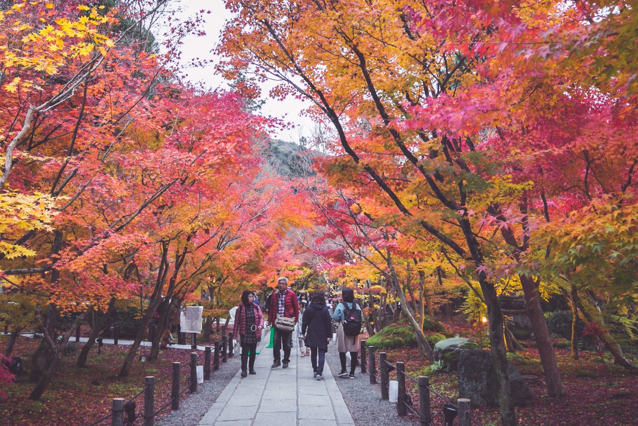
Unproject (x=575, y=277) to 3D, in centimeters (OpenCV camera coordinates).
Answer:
(256, 64, 538)

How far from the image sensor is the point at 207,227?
1068 cm

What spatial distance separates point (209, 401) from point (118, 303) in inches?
255

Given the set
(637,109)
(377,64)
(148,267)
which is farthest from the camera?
(148,267)

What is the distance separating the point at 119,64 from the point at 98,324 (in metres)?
6.64

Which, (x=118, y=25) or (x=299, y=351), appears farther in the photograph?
(x=299, y=351)

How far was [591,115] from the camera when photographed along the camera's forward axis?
5.98m

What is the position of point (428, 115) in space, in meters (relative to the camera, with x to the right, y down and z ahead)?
(1.08, -0.98, 5.15)

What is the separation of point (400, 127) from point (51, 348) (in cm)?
826

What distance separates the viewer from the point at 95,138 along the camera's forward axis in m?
8.00

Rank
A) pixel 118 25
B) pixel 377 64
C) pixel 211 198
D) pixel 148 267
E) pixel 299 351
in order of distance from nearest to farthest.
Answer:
pixel 377 64 → pixel 118 25 → pixel 211 198 → pixel 148 267 → pixel 299 351

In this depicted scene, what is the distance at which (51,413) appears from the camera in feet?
28.7

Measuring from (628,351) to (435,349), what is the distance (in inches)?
303

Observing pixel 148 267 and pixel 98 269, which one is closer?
pixel 98 269

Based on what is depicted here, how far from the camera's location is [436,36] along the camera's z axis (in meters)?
5.53

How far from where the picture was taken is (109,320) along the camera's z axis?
1992 centimetres

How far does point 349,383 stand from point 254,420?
4.08m

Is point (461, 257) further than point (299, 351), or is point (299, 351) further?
point (299, 351)

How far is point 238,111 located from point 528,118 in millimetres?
6997

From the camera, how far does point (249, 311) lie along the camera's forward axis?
11.1m

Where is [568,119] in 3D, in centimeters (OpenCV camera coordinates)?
(284, -108, 604)

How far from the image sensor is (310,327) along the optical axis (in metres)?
11.1

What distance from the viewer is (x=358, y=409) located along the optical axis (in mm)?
8639
